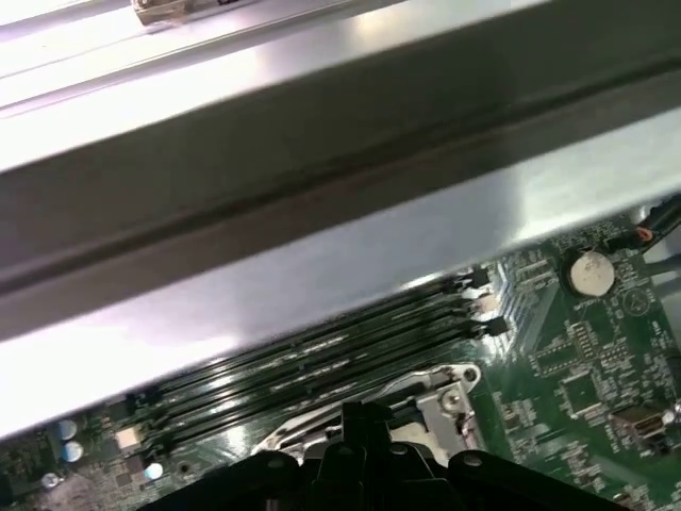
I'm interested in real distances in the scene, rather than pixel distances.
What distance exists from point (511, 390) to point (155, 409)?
15.0 centimetres

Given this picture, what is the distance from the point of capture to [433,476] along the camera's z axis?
10.3 centimetres

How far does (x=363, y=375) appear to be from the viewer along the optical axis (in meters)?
0.179

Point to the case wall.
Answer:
[320,213]

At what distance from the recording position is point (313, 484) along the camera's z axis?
3.61 inches

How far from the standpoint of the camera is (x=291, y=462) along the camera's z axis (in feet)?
0.346

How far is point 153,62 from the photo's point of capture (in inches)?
8.20

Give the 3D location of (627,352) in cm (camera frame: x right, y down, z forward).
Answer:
(13.0, 4.2, 18.8)

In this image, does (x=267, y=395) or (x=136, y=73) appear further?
(x=136, y=73)

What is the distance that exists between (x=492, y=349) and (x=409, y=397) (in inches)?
1.67

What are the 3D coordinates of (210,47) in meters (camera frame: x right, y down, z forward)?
(-0.064, -0.107, 0.211)

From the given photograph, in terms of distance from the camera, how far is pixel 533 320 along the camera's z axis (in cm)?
18.6

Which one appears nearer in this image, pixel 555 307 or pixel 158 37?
pixel 555 307

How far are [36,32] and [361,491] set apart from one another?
251mm

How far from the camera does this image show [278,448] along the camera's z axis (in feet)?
0.564

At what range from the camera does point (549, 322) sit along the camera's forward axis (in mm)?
187

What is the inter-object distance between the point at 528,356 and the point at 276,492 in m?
0.131
